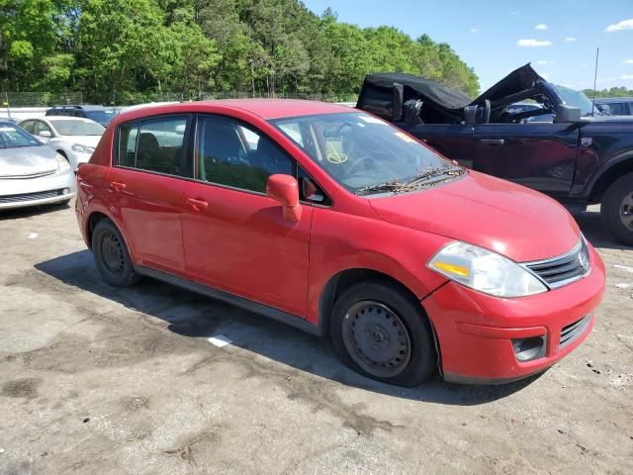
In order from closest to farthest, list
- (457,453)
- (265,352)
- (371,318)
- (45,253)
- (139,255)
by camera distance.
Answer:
(457,453), (371,318), (265,352), (139,255), (45,253)

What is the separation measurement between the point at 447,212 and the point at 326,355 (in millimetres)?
1293

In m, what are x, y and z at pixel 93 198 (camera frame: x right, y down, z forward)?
(-2.06, -0.36, 4.95)

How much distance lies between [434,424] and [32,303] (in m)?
3.72

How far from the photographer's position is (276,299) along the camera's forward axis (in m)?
3.61

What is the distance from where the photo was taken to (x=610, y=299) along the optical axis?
4535 mm

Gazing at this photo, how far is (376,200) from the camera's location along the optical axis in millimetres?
3211

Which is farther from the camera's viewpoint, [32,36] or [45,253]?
[32,36]

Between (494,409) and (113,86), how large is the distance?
4649 cm

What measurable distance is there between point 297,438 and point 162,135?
278cm

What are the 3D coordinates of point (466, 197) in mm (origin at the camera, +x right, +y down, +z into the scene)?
(951, -254, 3396)

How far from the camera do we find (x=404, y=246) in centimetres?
295

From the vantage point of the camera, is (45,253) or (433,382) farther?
(45,253)

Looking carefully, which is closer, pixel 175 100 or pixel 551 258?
pixel 551 258

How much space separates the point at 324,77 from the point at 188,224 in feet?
229

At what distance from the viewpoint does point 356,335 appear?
328 cm

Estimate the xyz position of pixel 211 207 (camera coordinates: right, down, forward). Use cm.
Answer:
(-76, -22, 385)

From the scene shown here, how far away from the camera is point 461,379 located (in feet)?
9.59

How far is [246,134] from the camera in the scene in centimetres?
377

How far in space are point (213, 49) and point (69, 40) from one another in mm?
12415

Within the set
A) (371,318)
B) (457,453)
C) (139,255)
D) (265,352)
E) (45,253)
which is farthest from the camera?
(45,253)

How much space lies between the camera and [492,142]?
6523mm

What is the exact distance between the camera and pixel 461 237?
289 centimetres
